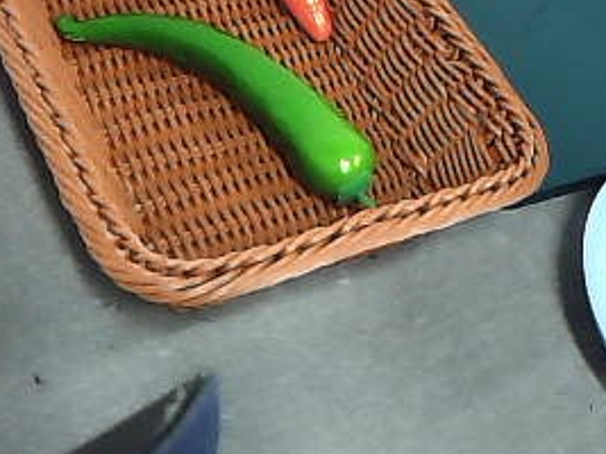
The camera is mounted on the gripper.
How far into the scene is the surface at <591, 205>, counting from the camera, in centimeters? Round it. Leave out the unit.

50

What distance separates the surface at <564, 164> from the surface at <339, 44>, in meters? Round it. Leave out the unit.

0.13

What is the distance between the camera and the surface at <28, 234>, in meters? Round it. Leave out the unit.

0.44

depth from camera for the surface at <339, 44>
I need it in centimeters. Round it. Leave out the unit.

51

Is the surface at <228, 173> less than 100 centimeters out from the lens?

yep

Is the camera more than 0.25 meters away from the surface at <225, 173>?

yep

